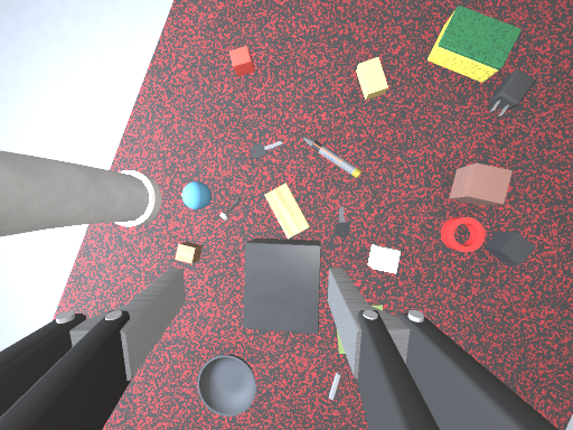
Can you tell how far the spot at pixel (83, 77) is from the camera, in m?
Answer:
1.229m
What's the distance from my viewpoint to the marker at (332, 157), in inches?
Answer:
14.7in
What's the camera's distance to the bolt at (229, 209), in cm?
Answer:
39.3cm
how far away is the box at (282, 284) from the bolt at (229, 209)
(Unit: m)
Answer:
0.145m
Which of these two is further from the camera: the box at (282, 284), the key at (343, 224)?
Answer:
the key
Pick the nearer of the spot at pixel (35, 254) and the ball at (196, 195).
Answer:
the ball at (196, 195)
